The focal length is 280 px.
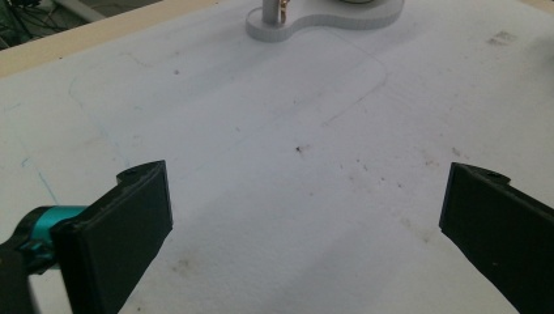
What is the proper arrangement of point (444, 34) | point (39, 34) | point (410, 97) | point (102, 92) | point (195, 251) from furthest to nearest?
point (39, 34), point (444, 34), point (410, 97), point (102, 92), point (195, 251)

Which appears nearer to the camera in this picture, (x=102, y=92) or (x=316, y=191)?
(x=316, y=191)

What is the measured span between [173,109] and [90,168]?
8.4cm

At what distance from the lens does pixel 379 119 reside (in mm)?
275

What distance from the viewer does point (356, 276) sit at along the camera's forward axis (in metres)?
0.189

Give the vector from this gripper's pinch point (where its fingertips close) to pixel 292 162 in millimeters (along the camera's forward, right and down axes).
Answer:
(125, 3, -3)

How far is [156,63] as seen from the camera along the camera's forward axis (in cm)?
30.1

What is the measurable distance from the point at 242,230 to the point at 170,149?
0.311 feet

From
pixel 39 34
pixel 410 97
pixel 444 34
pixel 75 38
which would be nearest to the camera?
pixel 410 97

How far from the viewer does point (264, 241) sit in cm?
19.8

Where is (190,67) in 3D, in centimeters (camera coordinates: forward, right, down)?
(30.1, -9.3, -9.5)

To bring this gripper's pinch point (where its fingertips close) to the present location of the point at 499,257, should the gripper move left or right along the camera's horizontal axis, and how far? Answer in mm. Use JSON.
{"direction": "right", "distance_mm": 49}

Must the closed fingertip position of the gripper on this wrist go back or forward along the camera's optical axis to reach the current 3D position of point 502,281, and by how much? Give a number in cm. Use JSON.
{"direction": "back", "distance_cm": 4.0}

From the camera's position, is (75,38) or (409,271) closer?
(409,271)

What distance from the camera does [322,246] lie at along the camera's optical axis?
199 millimetres

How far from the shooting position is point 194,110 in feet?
0.870

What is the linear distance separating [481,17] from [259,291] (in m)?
0.481

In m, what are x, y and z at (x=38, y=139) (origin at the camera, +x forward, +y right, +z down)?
(0.235, -0.199, -0.015)

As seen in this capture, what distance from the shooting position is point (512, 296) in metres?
0.071

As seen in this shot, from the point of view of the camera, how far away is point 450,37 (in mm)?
373

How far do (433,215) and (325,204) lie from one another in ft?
0.276

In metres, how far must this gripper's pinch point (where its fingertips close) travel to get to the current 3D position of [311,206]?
0.108

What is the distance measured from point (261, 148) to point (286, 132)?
2.9cm

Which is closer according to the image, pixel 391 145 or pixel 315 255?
pixel 315 255

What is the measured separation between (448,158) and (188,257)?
0.760ft

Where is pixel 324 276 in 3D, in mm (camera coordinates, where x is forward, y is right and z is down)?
(187, 31, 79)

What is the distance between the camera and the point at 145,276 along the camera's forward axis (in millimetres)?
178
